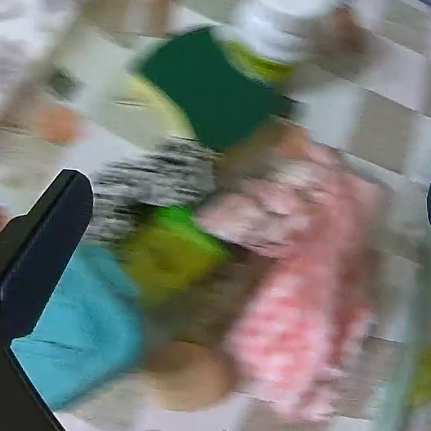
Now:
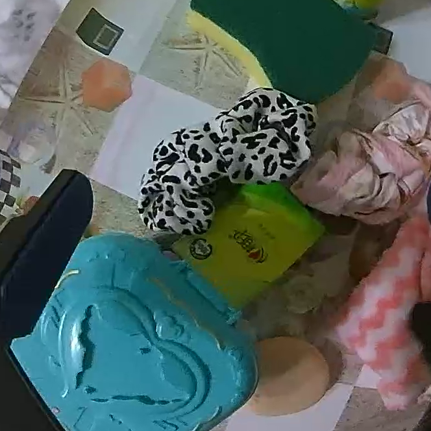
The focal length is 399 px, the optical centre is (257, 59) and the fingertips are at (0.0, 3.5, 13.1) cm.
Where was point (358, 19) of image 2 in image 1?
[263, 89]
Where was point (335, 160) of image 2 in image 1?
[237, 200]
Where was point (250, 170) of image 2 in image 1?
[163, 199]
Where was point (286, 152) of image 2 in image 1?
[192, 188]
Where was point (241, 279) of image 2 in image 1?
[152, 284]
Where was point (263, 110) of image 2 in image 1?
[176, 154]
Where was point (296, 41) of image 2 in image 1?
[210, 104]
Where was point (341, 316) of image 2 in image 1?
[239, 332]
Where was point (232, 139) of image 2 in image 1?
[151, 174]
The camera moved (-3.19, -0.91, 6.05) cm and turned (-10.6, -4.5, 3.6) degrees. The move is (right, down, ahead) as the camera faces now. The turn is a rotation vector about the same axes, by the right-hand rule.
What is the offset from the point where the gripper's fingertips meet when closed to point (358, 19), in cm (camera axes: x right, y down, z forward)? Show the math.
In image 1: (263, 89)
Lens distortion: small
With the camera's turn undone = (263, 89) rotated by (10.6, 4.5, -3.6) degrees = (294, 13)
Disparity in x = 294 - 358 = -64 px
Pixels from centre = 294 - 257 = 37 px
Depth = (focal length * move right - pixels from centre * move ahead) / disparity = (399 * (-3.19) - 37 * 6.05) / (-64) = (-1272.81 - 223.85) / (-64) = -1496.66 / (-64) = 23.4 cm
Right of the camera ≈ 6.1 cm
Down from the camera ≈ -2.4 cm
Offset = (right, down, depth) - fingertips = (6.1, -2.4, 23.4) - (0.0, 3.5, 13.1) = (6.1, -5.9, 10.3) cm
Would the fingertips close on that exact spot? no
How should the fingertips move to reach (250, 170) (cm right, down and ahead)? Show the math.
In image 1: (163, 199)
Lens distortion: too large to triangulate
Depth ≈ 16.6 cm
Right of the camera = (x - centre x) * depth / focal length = (250 - 257) * 16.6 / 399 = -0.3 cm
Down from the camera = (y - centre y) * depth / focal length = (170 - 59) * 16.6 / 399 = 4.6 cm
Offset = (right, down, depth) - fingertips = (-0.3, 4.6, 16.6) - (0.0, 3.5, 13.1) = (-0.3, 1.1, 3.5) cm
Would the fingertips close on that exact spot? no
